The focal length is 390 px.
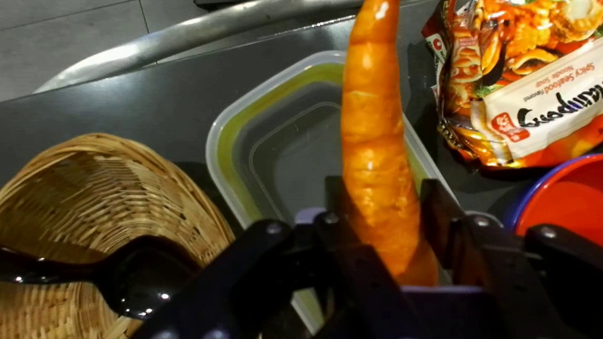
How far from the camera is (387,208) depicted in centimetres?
15.0

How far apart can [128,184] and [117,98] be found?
70 millimetres

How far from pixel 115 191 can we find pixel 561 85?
306 millimetres

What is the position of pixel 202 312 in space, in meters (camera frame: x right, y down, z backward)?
(-0.022, 0.032, -0.087)

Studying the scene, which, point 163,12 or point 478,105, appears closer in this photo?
point 478,105

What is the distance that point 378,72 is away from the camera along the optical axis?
0.143 metres

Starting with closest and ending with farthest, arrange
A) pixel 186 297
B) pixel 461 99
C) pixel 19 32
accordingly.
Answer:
pixel 186 297, pixel 461 99, pixel 19 32

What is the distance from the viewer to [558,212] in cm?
27.7

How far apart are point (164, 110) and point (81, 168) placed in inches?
2.88

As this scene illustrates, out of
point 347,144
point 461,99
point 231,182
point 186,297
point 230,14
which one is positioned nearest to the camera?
point 186,297

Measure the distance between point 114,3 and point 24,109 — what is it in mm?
1000

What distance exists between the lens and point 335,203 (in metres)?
0.144

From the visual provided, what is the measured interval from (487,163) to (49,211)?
0.910 feet

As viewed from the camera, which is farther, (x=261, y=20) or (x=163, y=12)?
(x=163, y=12)

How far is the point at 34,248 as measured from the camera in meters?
0.251

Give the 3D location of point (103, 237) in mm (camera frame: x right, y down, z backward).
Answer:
(-137, 47, -273)

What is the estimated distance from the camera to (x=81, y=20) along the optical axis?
1112 millimetres

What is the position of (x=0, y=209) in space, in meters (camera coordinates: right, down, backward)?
(-0.167, 0.023, -0.221)

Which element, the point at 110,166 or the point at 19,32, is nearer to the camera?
the point at 110,166

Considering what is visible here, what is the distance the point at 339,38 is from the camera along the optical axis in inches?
11.28

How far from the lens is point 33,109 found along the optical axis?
278 millimetres

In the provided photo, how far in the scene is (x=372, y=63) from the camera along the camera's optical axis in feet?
0.468

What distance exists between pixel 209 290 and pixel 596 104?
11.06 inches
